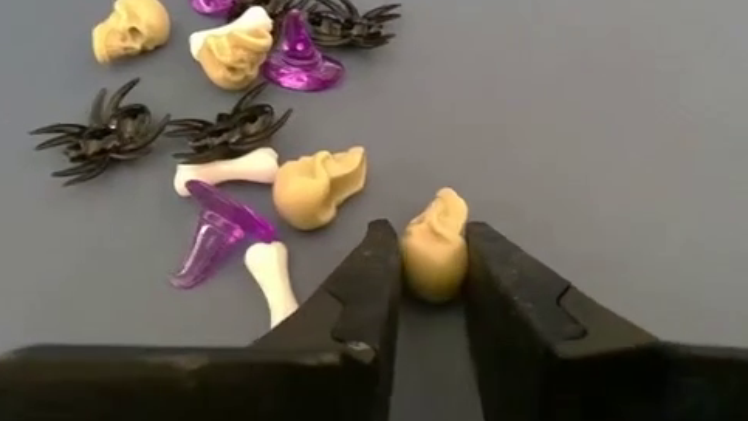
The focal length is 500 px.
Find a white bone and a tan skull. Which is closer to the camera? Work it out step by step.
White bone: at (267, 257), depth ≈ 10.7 cm
Tan skull: at (132, 31), depth ≈ 14.3 cm
Compare the depths: 10.7 < 14.3
Answer: white bone
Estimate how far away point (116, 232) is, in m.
0.12
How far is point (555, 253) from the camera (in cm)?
11.2
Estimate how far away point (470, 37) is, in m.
0.15
